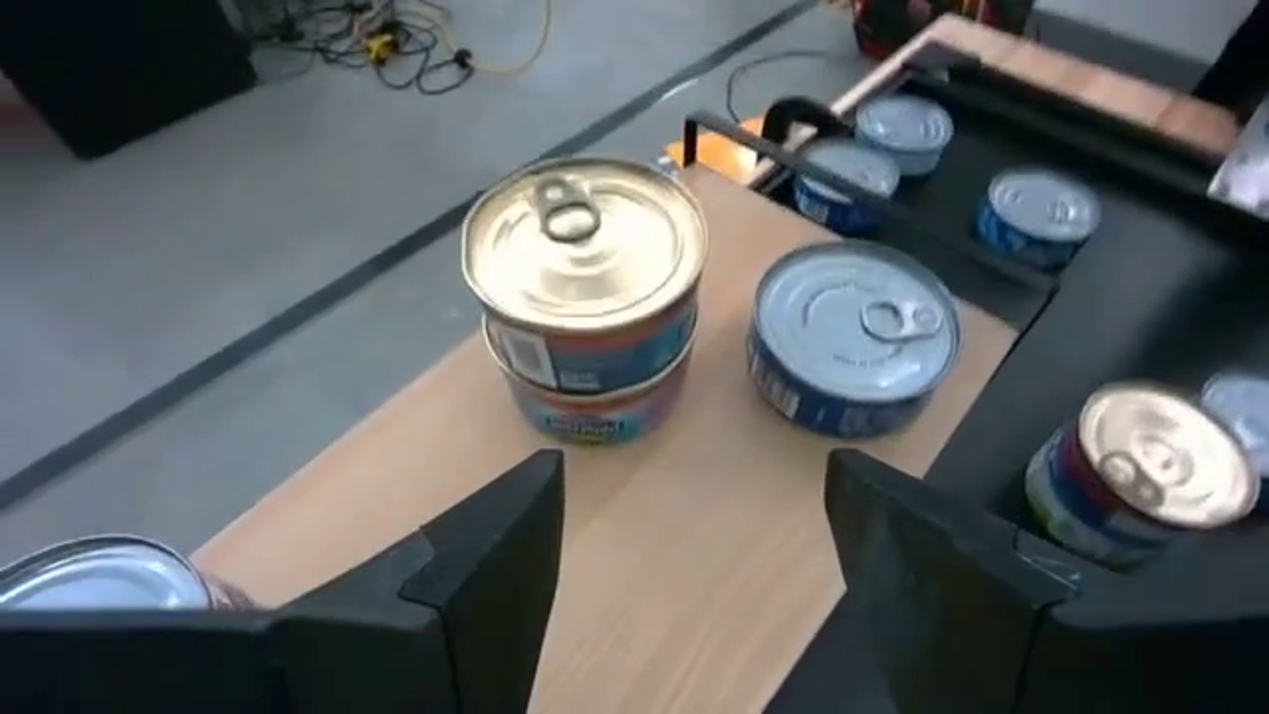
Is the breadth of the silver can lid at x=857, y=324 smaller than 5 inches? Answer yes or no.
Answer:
yes
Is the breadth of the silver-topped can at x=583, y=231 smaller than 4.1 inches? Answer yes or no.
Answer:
yes
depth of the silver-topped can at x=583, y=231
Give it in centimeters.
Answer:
That's 22.9 centimeters.
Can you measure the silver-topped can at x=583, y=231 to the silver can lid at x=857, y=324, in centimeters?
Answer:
Roughly 12.1 centimeters in a straight line.
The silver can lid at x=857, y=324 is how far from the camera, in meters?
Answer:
Approximately 0.267 meters.
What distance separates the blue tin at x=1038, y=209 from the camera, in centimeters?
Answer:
It's about 51.6 centimeters away.
